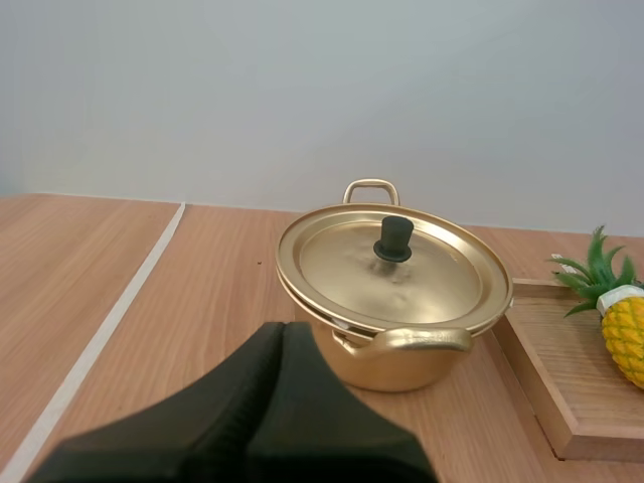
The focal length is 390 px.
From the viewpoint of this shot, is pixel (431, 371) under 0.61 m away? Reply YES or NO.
YES
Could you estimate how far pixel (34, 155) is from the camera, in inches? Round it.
Pixel (34, 155) sits 18 in from the camera.
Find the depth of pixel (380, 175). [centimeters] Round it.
The estimated depth of pixel (380, 175) from the camera is 48 cm.
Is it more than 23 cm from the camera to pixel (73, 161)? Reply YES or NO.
YES
